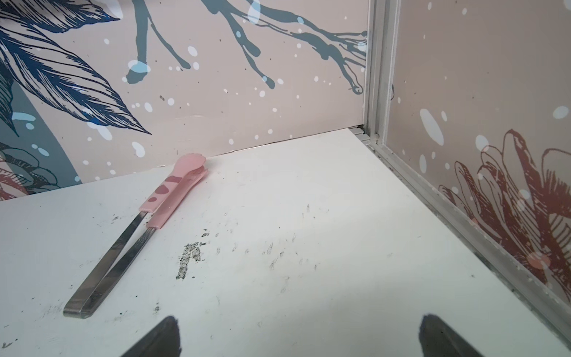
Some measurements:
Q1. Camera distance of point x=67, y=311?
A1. 0.232 m.

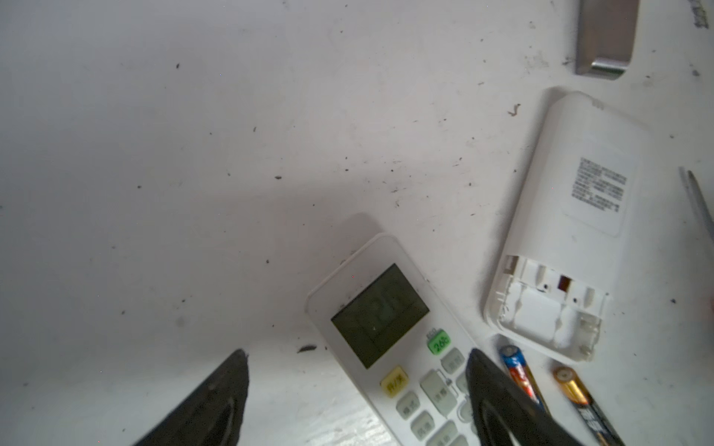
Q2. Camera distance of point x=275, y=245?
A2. 0.130 m.

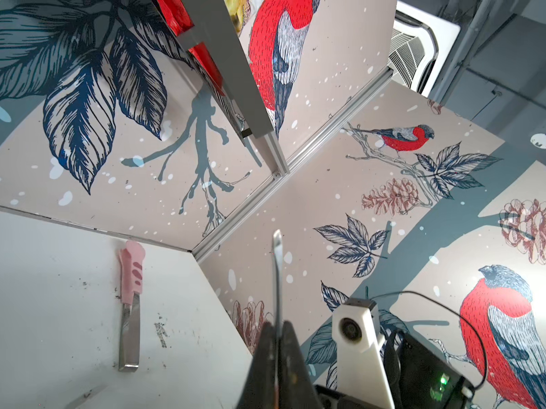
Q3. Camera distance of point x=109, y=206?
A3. 0.491 m.

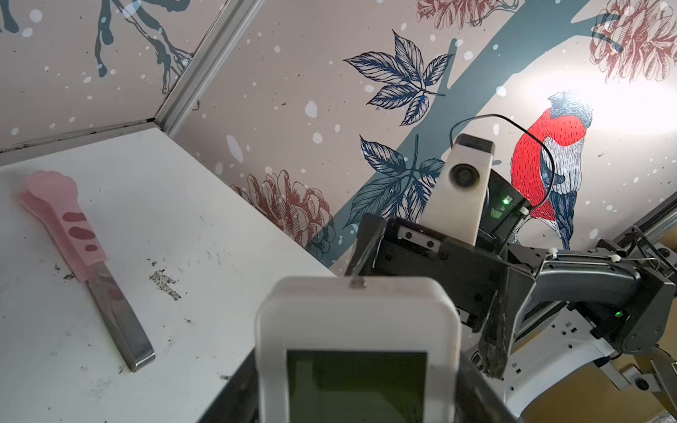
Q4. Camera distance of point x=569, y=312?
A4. 0.412 m.

